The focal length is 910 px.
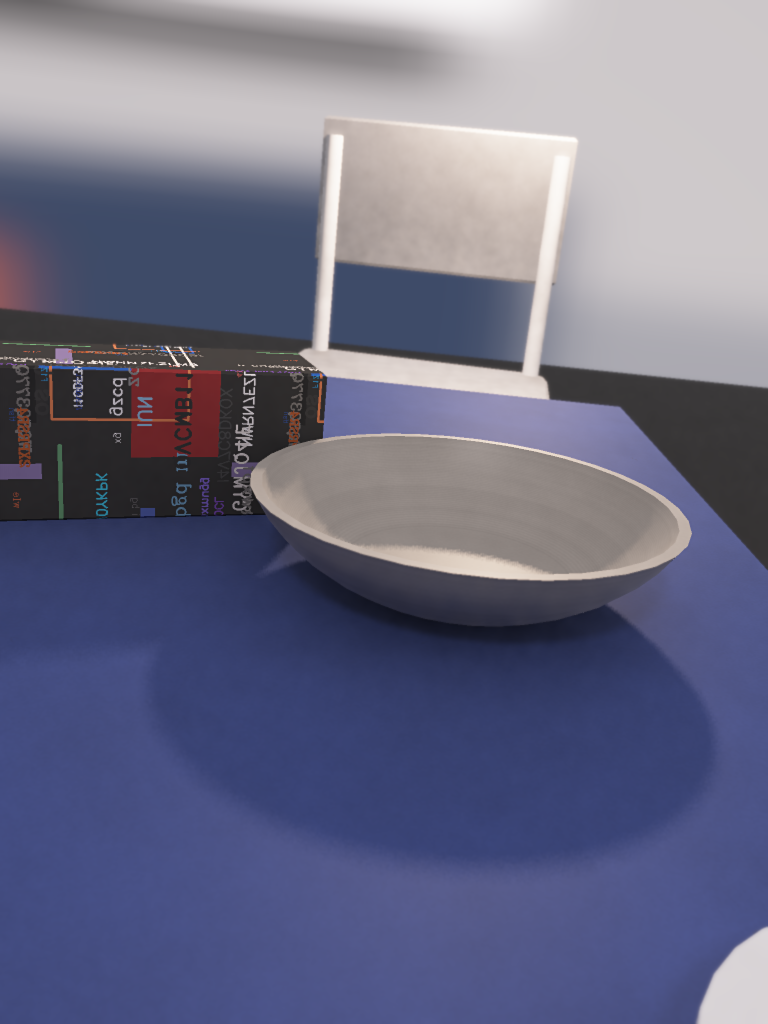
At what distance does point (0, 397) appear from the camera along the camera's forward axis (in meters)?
0.247

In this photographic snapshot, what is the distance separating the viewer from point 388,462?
28.7 centimetres

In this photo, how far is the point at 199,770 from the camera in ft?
0.525

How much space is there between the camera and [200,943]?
124mm

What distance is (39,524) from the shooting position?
0.260 meters

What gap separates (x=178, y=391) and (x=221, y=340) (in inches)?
165.70

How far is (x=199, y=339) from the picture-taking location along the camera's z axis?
4302 mm

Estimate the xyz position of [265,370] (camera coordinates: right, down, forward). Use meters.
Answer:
(-0.036, -0.043, 0.272)

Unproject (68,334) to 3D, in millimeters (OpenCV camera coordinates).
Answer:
(-1428, -803, 4097)

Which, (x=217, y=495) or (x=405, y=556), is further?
(x=217, y=495)

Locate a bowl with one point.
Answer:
[467,525]

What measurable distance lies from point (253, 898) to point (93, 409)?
16.3 cm

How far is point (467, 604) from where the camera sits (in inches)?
7.77

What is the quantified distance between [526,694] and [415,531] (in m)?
0.087

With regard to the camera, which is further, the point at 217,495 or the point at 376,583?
the point at 217,495

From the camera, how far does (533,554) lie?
10.40 inches

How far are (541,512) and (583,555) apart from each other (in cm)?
2.5

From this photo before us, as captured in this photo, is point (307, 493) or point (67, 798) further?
point (307, 493)
